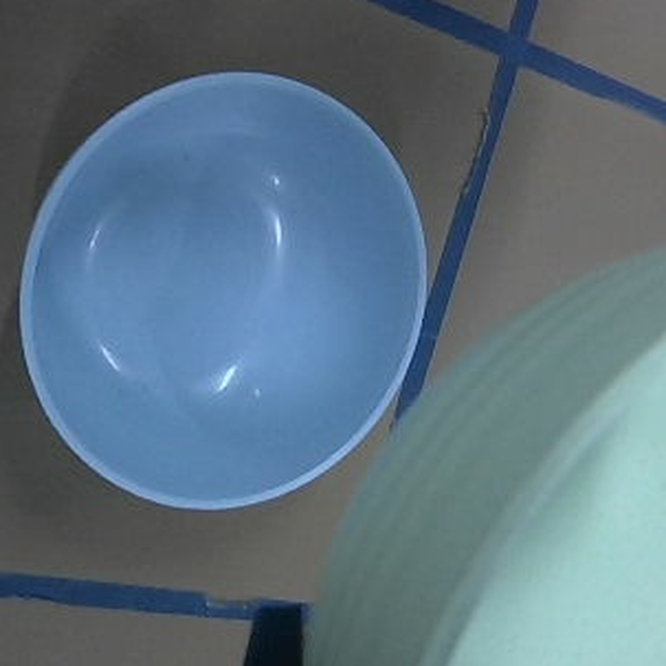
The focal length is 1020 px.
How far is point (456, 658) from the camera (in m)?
0.159
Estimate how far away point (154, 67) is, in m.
0.345
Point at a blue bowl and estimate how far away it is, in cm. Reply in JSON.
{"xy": [223, 273], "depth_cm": 36.1}
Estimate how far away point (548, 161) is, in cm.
42.0
